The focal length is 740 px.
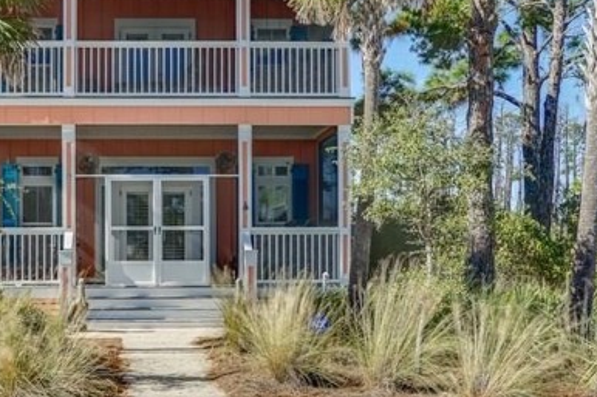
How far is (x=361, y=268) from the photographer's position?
10.5 m

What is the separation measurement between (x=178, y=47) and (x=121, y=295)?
4.66 m

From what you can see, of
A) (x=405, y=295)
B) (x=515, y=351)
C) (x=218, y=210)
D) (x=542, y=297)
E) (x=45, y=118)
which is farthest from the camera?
(x=218, y=210)

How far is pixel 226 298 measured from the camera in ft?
32.4

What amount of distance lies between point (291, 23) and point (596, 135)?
8.71 meters

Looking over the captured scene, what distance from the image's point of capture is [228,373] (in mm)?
7672

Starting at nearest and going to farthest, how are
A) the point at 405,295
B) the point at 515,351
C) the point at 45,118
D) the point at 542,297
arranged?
1. the point at 515,351
2. the point at 405,295
3. the point at 542,297
4. the point at 45,118

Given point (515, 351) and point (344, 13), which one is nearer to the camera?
point (515, 351)

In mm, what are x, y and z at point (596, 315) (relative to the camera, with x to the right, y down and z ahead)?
(2899, 1173, 7893)

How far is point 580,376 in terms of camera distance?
7.31 metres

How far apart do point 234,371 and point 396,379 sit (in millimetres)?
1744

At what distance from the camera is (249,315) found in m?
8.40

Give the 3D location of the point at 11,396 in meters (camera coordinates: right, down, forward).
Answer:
(-2.34, 1.62, 5.73)

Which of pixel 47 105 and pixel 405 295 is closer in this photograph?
pixel 405 295

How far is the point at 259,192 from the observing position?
16434mm

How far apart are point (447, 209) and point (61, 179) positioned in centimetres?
862

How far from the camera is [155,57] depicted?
1355cm

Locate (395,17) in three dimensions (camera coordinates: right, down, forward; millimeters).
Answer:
(2345, -4551, 19343)

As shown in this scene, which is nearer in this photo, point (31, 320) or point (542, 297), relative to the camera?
point (31, 320)

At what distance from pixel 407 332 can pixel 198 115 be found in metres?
7.30

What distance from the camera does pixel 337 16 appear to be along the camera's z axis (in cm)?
1161

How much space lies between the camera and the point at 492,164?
33.1ft

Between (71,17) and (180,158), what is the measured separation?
4023 mm
